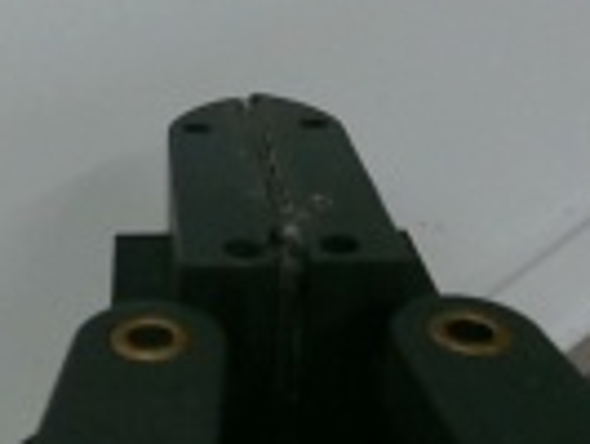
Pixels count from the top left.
Query: What is the direct line distance between the point at <241, 281> and the point at <472, 215>?
[a] 0.03m
[b] 0.01m
[c] 0.02m
Result: [a] 0.03m
Query: The point at <241, 281> is how far from the camera?
[a] 0.07m
[b] 0.03m
[c] 0.05m
[d] 0.11m
Result: [a] 0.07m
Query: The point at <365, 361> is how far from the camera?
[a] 0.05m
[b] 0.08m
Result: [b] 0.08m
Query: Between the point at <370, 335> and the point at <95, 139>, what's closest to the camera?
[a] the point at <370, 335>
[b] the point at <95, 139>
Result: [a] the point at <370, 335>
Query: How far is the point at <472, 215> beyond the point at <281, 415> as seen from the camera?
[a] 0.01m
[b] 0.02m
Result: [b] 0.02m
Query: In this picture, how far from the camera is the point at <268, 219>?
[a] 0.08m
[b] 0.15m
Result: [a] 0.08m
